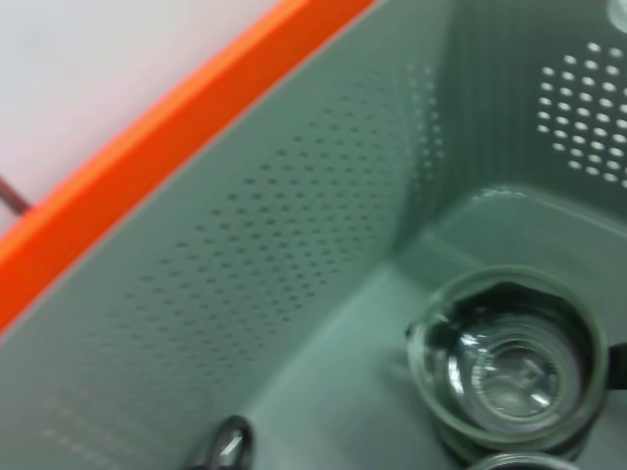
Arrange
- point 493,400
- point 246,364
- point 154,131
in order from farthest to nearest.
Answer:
point 246,364, point 493,400, point 154,131

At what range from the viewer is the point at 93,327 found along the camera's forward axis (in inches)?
9.46

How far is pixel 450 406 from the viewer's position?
0.858ft

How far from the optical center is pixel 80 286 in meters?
0.225

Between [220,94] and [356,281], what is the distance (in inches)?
6.91

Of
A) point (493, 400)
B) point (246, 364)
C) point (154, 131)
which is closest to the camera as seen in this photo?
point (154, 131)

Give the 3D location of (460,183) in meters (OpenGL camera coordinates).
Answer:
(0.097, 0.035, -0.377)

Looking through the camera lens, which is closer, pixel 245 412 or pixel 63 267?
pixel 63 267

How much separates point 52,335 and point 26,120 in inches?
3.15

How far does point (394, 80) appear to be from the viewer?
28.8 cm

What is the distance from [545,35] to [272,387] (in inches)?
9.41

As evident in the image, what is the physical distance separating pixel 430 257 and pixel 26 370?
9.45 inches

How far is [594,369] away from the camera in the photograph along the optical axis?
0.767ft

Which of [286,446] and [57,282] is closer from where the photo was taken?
[57,282]

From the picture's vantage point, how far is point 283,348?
1.152ft

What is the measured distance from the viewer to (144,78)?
225mm

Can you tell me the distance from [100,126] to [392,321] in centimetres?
20.8

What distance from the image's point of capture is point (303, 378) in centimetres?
35.5

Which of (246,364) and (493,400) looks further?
(246,364)

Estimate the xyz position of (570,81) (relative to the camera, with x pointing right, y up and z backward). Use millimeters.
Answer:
(131, 79, -300)

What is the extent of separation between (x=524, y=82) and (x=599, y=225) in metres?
0.102

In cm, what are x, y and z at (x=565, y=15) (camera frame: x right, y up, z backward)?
(11.8, 10.2, -27.4)

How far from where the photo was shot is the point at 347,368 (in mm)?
350
